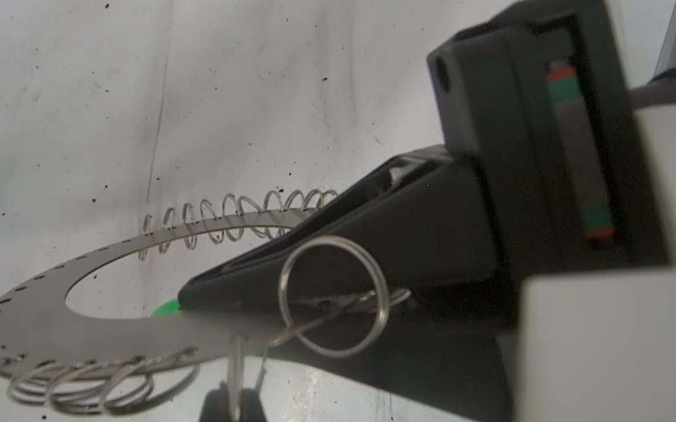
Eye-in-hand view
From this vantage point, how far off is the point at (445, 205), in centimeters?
10.2
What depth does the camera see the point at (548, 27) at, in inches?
3.9
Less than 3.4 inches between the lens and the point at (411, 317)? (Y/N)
N
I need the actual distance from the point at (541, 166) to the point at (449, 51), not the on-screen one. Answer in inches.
1.1
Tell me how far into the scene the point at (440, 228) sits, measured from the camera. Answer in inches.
4.0
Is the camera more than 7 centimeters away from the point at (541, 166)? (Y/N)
Y
